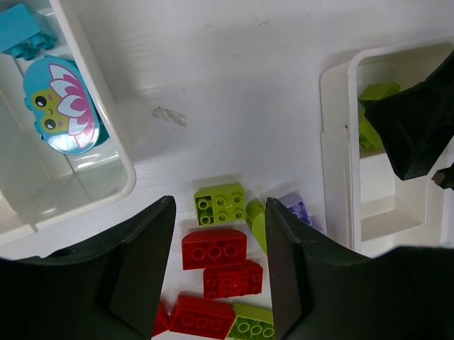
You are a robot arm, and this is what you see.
- With respect to the picture, does the wide tray seen at (124, 157) head down or up to reach the teal brick seen at (25, 32)?
- Up
- To put the teal brick seen at (25, 32) where the wide tray seen at (124, 157) is, should it go right or left in the photo?
- Right
